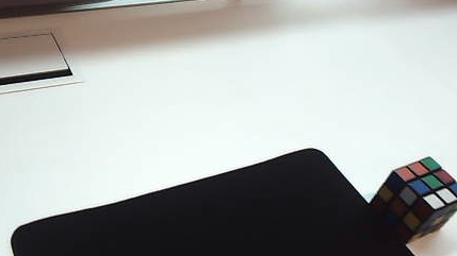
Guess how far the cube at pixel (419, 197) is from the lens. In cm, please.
47.1 centimeters
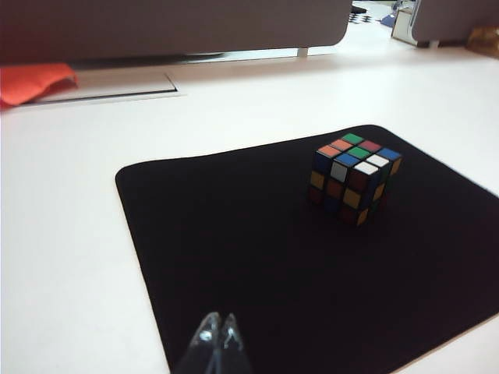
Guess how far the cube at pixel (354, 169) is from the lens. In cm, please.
29.9 centimeters
